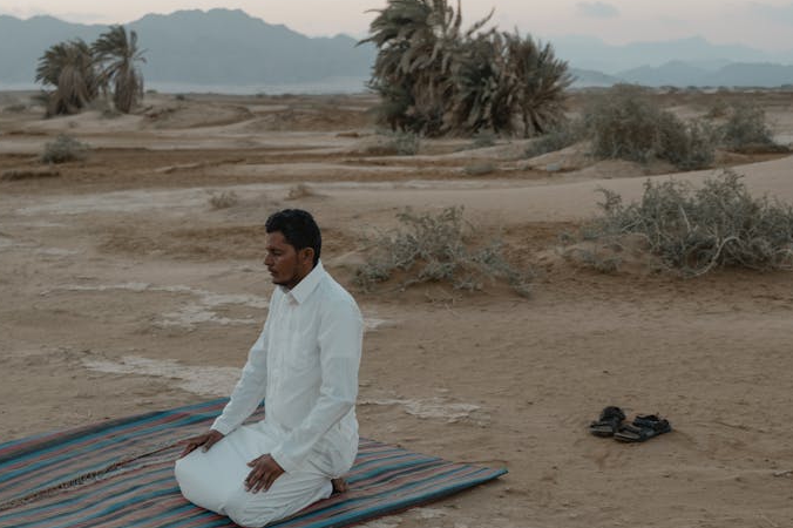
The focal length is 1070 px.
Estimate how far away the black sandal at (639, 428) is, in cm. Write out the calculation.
Endpoints: (614, 439), (667, 419)
Actual size ≈ 28.8 cm
Size in pixels = √((667 − 614)² + (439 − 419)²) = 57 px
Distance from the camera = focal length × actual size / size in pixels = 1070 × 28.8 / 57 = 540.6 cm
